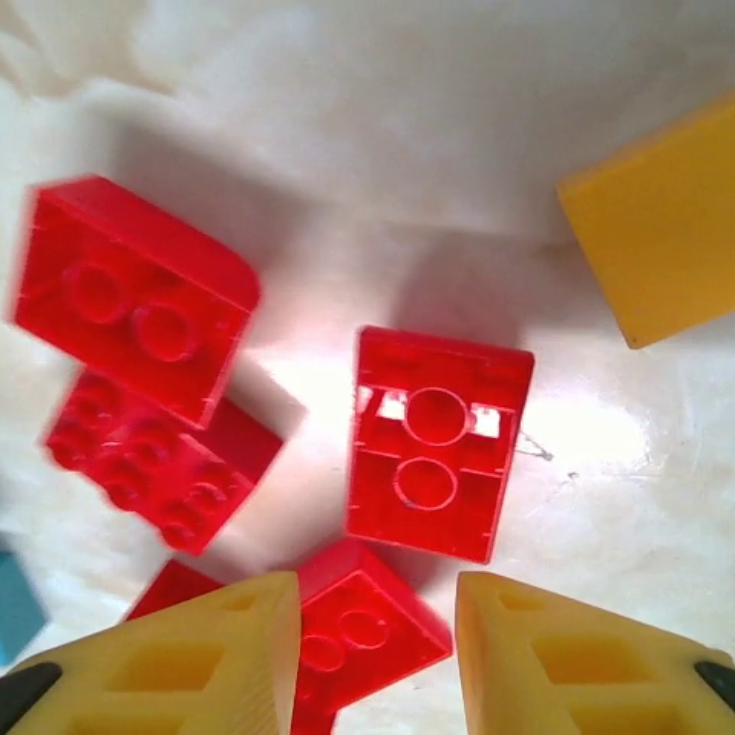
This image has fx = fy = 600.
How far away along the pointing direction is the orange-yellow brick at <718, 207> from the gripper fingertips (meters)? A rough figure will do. 0.03 m.
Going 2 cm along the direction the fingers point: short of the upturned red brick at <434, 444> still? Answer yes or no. Yes.
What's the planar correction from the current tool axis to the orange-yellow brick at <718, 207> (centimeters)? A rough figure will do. Right: 5 cm and up: 5 cm.
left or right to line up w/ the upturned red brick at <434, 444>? Right.
